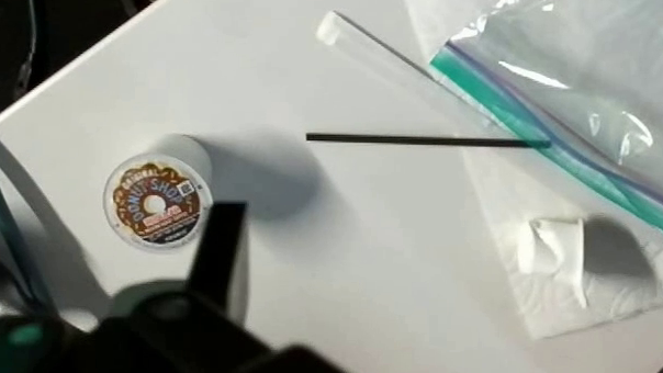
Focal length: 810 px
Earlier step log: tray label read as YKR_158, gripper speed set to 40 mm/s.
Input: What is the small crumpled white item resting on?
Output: It is resting on a white paper napkin or towel.
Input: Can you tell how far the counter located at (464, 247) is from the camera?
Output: 417 mm
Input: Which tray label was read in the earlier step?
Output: YKR_158
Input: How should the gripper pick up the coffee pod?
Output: Grip it gently around its sides so the cup isn't crushed and the lid isn't pierced.
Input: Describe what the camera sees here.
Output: A white surface holds a Donut Shop coffee pod, a thin black stick, a clear tube-like item, a clear zip bag with a teal strip, and a small white item on a paper towel, with dark gripper parts at the bottom.
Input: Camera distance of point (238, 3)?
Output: 371 mm
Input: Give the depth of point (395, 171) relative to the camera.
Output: 402 mm
